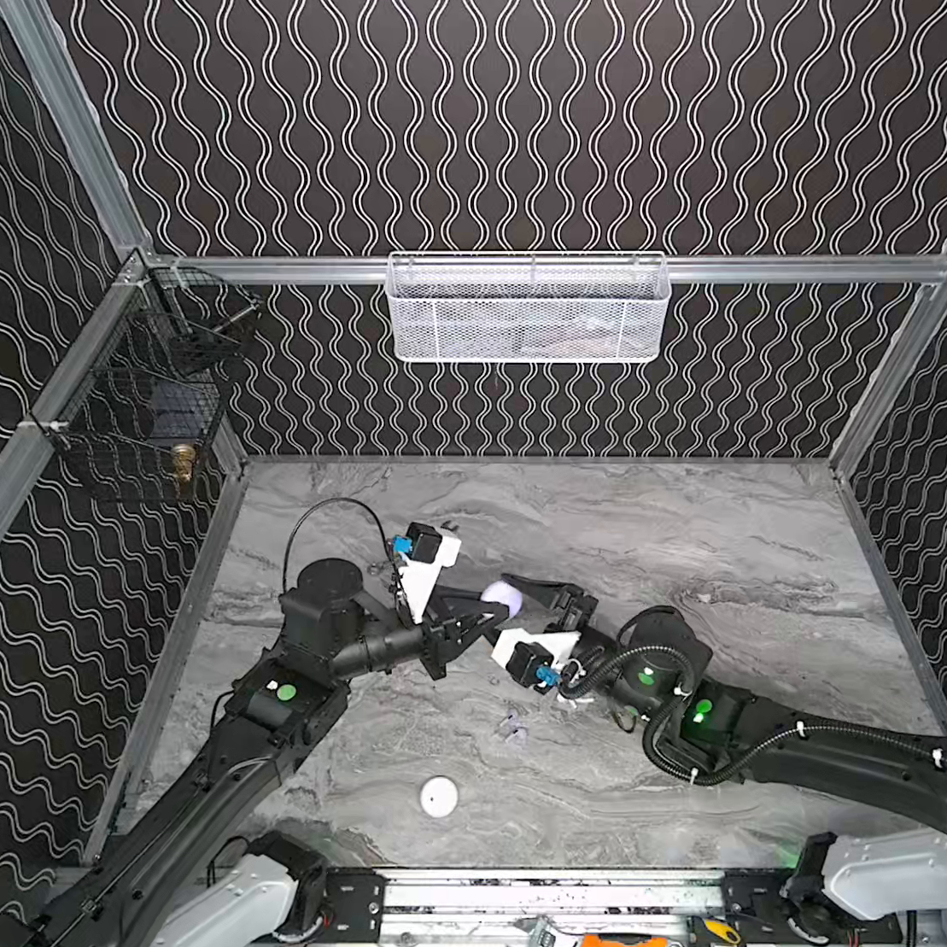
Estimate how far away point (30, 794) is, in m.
0.74
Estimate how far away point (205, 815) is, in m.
0.47
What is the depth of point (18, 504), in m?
0.67
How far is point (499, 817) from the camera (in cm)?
83.2
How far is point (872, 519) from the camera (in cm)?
119.3
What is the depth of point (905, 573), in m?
1.08
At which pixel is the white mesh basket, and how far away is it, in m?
(582, 315), 0.965 m
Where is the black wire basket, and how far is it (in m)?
(147, 403), 0.931 m
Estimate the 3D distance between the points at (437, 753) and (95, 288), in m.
0.79
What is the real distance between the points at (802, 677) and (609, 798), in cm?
34.9
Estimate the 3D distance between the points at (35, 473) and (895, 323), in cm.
122.1
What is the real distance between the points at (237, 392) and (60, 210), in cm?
39.8
